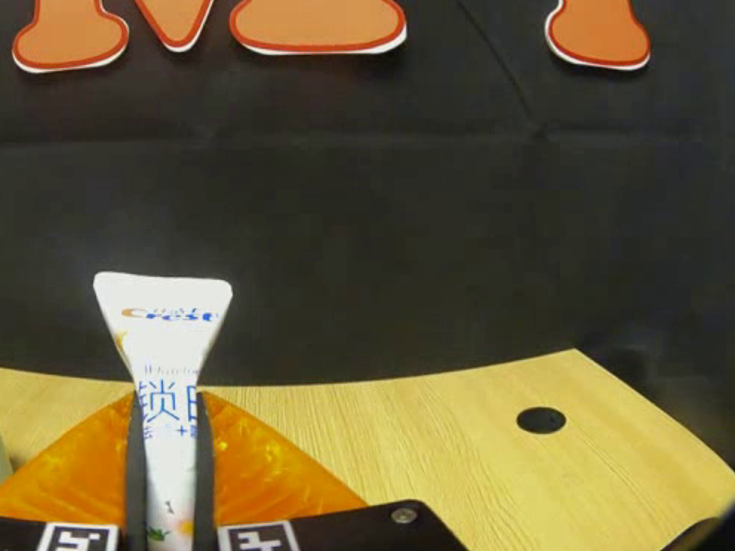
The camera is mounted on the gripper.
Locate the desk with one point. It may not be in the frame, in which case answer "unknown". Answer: (469, 445)
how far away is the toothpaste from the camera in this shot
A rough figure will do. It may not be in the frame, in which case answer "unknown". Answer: 14 cm
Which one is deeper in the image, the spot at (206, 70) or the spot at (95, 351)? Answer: The spot at (95, 351)
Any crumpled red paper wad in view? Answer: No
